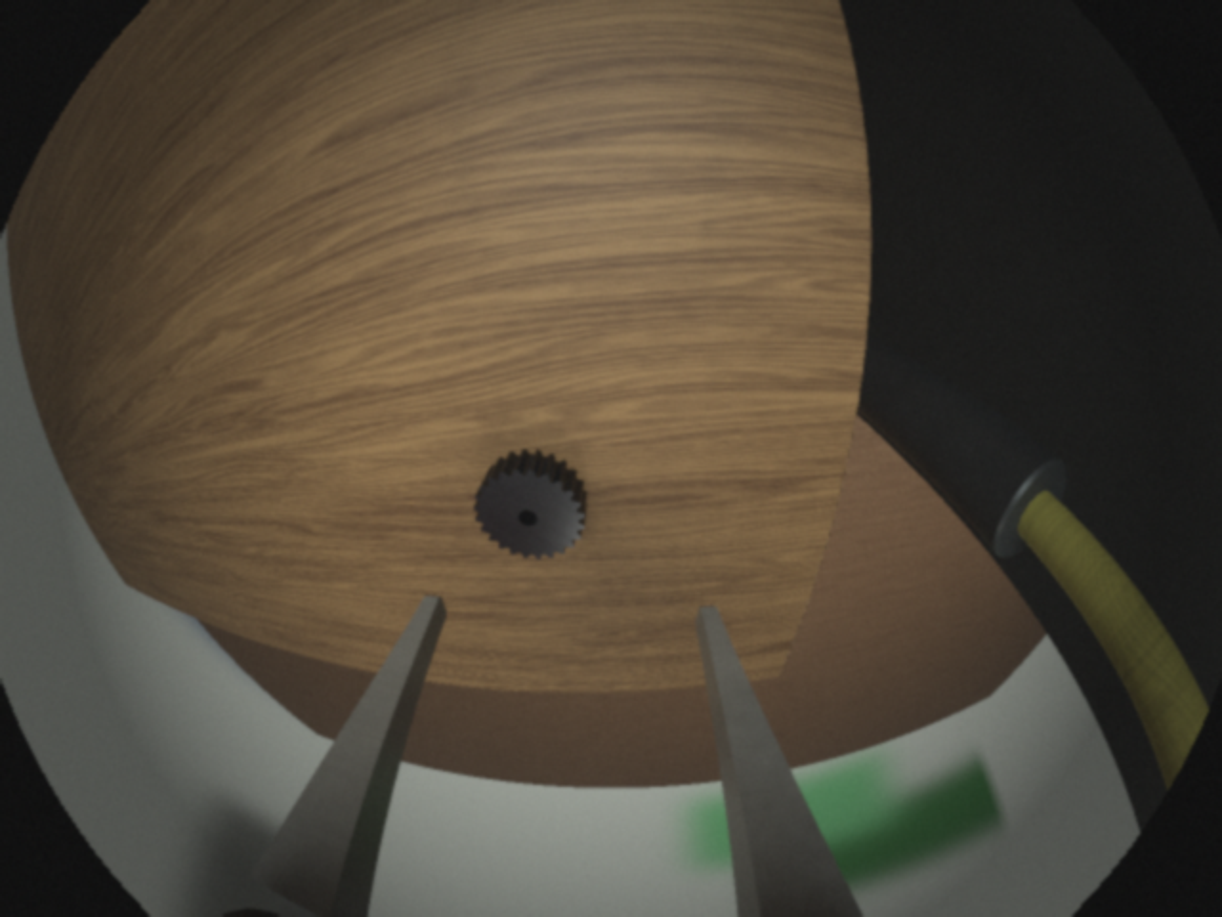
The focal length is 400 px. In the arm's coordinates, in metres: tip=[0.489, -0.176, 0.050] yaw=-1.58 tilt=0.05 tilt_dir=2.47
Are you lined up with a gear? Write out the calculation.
Gear: at (533, 493)
Spot straight below the gripper: (589, 455)
Error right in the picture ~ -0.024 m
Error up in the picture ~ -0.010 m
Picture right, in the arm's axes = (cos(yaw), sin(yaw)) = (cos(-1.58), sin(-1.58)) = (-0.009, -1.000)
Picture up, in the arm's axes = (-sin(yaw), cos(yaw)) = (1.000, -0.009)
Move = error right * picture right + error up * picture up = -0.024 * (-0.009, -1.000) + (-0.010) * (1.000, -0.009) = (-0.010, 0.024) m
Goal = tip + move = (0.489, -0.176) + (-0.010, 0.024) = (0.479, -0.152) m
Distance to move = sqrt((-0.010)**2 + 0.024**2) = 0.026 m
Lined up (within 0.02 m)? 0.026 >= 0.02, so no
